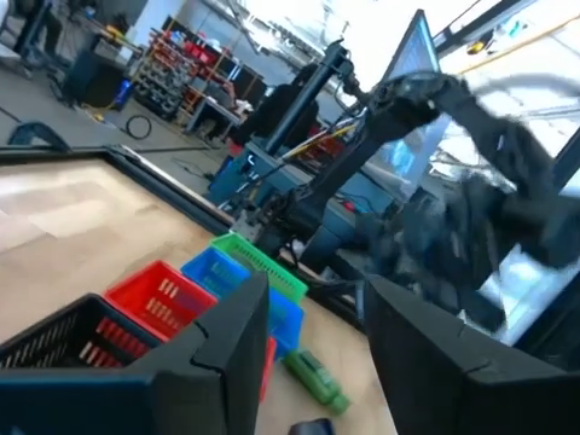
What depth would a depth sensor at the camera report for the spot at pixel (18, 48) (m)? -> 3.173
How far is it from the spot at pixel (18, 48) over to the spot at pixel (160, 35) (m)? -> 1.383
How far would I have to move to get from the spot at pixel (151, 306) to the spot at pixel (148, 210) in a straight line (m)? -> 0.287
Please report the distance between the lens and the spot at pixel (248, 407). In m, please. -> 0.078
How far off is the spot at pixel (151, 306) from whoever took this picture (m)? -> 0.382
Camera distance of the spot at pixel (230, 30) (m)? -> 4.265
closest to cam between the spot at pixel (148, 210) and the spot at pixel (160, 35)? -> spot at pixel (148, 210)
